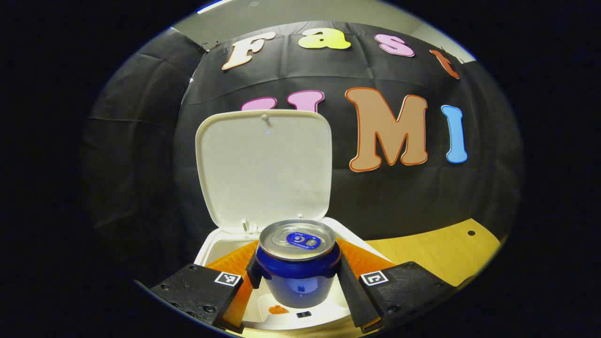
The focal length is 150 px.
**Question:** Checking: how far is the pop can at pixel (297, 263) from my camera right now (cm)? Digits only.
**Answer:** 8.7

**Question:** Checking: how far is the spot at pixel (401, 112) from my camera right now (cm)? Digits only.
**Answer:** 37.0

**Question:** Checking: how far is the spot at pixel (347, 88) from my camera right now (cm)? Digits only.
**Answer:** 39.7

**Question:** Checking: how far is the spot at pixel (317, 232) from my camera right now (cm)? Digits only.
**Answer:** 11.3

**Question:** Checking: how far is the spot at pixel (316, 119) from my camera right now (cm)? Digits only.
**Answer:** 18.9

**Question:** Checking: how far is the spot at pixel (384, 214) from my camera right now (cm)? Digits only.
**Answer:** 47.1

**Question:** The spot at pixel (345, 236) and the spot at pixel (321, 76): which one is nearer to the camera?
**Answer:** spot at pixel (345, 236)

